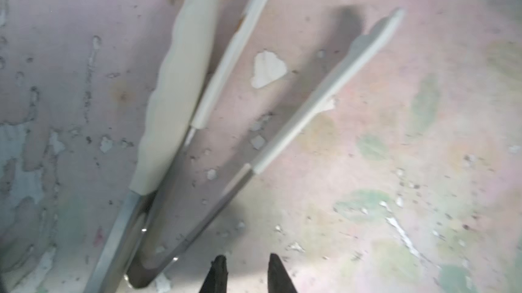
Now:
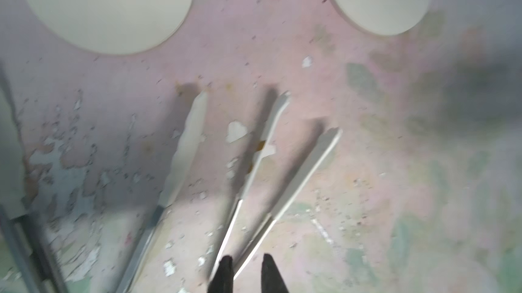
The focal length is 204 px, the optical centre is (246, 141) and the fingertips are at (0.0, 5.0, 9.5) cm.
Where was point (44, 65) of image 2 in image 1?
out of view
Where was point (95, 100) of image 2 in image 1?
[31, 10]
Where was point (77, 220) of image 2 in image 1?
[19, 208]
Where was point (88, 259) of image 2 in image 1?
[41, 265]
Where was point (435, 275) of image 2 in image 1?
out of view
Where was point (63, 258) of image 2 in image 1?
[3, 261]
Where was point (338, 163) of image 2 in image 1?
[439, 128]
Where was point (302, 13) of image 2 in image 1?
out of view
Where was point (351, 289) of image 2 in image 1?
out of view
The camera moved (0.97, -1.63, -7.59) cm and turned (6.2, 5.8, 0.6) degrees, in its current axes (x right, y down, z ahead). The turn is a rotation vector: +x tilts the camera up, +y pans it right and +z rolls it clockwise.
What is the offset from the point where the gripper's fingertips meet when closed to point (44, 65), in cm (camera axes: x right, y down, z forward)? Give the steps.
Same point in image 1: out of view, so can't triangulate
Depth ≈ 16.3 cm
Right of the camera ≈ -16.1 cm
Down from the camera ≈ -5.7 cm
From the fingertips = (right, down, depth) - fingertips = (-16.1, -5.7, 16.3) - (0.0, 5.0, 9.5) = (-16.1, -10.7, 6.8) cm
Between the fingers? no
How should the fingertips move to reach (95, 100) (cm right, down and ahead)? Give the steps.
Same point in image 1: (31, 10)
Lens distortion: small
Corrected for the turn = (31, 10) rotated by (-6.2, -5.8, -0.6) degrees = (-3, 28)
Parallax in x = -3 - 95 = -98 px
Pixels from centre = -3 - 246 = -249 px
Depth = (focal length × move right - pixels from centre × move ahead) / parallax = (204 × 0.97 - (-249) × (-7.59)) / (-98) = (197.88 - 1889.91) / (-98) = -1692.03 / (-98) = 17.3 cm
Right of the camera ≈ -12.8 cm
Down from the camera ≈ -3.3 cm
From the fingertips = (right, down, depth) - fingertips = (-12.8, -3.3, 17.3) - (0.0, 5.0, 9.5) = (-12.8, -8.3, 7.8) cm
Between the fingers? no
